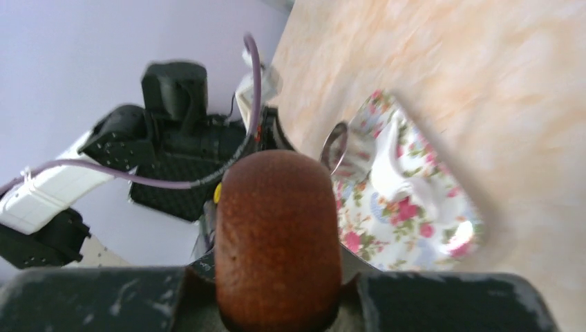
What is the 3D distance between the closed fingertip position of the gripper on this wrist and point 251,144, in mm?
218

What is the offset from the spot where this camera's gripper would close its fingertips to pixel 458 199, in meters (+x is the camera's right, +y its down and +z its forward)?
(0.135, 0.004, 0.086)

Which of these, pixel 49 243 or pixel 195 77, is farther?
pixel 49 243

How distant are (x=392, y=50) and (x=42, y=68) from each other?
797 millimetres

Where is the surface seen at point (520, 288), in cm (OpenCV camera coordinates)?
(2.6, 1.4, 3.4)

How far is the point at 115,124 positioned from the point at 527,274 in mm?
414

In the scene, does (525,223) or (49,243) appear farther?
(49,243)

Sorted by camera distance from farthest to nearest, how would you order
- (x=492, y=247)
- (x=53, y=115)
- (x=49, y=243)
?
(x=53, y=115)
(x=49, y=243)
(x=492, y=247)

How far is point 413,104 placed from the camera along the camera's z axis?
313 mm

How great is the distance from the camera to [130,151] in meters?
0.359

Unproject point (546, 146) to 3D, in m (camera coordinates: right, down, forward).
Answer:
(0.169, -0.014, 0.196)

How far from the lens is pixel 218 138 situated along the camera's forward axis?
0.374 meters

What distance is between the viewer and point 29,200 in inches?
15.37

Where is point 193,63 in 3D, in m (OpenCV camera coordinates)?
(-0.116, -0.121, 0.347)

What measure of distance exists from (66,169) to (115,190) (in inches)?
20.66

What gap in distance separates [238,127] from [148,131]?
10.7 cm

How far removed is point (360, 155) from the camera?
1.118ft

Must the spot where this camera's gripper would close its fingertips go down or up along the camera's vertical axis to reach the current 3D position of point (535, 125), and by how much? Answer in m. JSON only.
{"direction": "up", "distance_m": 0.050}

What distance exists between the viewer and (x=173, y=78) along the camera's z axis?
1.039 feet

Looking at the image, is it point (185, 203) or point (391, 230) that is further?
point (185, 203)

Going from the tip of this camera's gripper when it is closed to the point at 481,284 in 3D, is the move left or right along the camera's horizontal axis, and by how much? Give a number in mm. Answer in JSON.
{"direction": "right", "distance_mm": 25}

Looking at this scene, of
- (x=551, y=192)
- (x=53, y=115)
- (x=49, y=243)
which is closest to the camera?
(x=551, y=192)

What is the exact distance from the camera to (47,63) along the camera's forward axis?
2.298 ft

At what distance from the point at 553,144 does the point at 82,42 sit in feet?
2.956

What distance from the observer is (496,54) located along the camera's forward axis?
246 millimetres

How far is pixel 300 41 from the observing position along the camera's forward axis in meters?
0.664

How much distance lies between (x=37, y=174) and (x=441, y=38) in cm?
51.7
